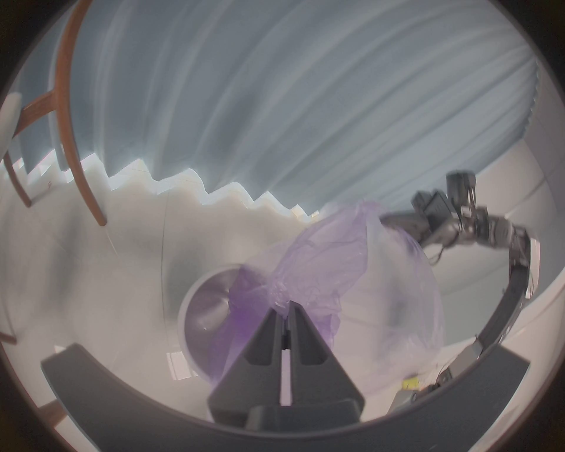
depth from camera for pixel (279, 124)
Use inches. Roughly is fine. 16
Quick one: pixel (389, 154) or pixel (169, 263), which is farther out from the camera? pixel (389, 154)
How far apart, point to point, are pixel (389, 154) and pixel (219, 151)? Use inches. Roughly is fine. 28
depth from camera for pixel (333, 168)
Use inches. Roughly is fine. 23
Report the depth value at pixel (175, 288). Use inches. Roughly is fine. 14
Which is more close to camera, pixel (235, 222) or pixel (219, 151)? pixel (219, 151)
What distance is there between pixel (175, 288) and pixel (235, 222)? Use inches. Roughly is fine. 13
